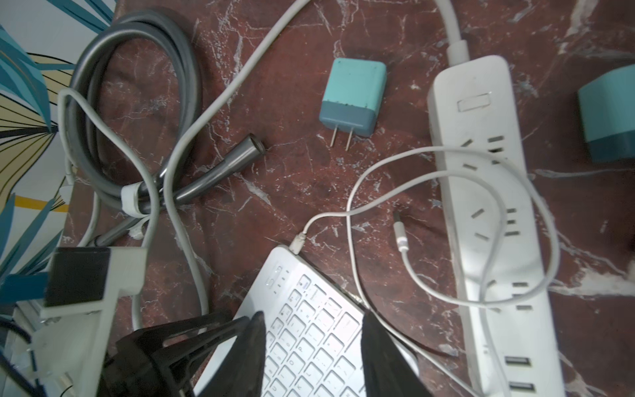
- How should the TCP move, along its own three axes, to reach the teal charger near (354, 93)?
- 0.029m to the right, 0.078m up and 0.114m forward
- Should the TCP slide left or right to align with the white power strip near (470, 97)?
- Right
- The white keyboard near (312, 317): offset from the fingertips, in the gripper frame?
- 0.001m to the left, 0.093m down and 0.070m forward
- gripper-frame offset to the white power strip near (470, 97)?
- 0.098m to the right, 0.077m up and 0.088m forward
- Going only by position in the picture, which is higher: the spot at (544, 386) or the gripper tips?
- The gripper tips
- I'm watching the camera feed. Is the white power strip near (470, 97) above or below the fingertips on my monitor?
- Above
